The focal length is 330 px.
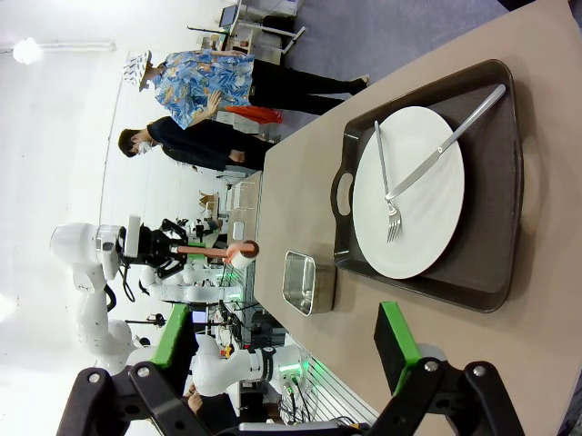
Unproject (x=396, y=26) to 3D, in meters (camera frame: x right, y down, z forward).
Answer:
(0.692, -1.306, 1.826)

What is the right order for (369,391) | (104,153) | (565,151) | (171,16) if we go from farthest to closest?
(104,153) > (171,16) > (369,391) > (565,151)

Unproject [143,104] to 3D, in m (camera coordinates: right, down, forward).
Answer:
(-2.213, -1.800, 4.348)

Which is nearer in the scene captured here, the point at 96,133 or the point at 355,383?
the point at 355,383

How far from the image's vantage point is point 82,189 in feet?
13.278

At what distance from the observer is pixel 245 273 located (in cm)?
230.0

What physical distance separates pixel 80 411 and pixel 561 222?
38.1cm

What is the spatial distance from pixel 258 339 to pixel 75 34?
16.025ft

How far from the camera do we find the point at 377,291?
0.548 meters

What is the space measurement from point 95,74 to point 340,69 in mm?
3797

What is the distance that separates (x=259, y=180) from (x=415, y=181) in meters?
1.800

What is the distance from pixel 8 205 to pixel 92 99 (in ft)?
6.714

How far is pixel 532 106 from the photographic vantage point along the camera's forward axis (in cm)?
28.1

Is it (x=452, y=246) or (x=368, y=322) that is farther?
(x=368, y=322)

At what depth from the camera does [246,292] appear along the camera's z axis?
2.241 metres

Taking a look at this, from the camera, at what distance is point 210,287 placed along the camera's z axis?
89.12 inches

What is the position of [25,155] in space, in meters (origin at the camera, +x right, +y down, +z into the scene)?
(-3.938, -1.019, 3.648)

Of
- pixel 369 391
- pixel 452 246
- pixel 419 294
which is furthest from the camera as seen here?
pixel 369 391

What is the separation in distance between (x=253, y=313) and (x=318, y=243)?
166.4 centimetres

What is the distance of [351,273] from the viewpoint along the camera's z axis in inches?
25.00

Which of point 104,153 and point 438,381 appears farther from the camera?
point 104,153

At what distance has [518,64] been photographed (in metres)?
0.294

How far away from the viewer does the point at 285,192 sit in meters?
1.045
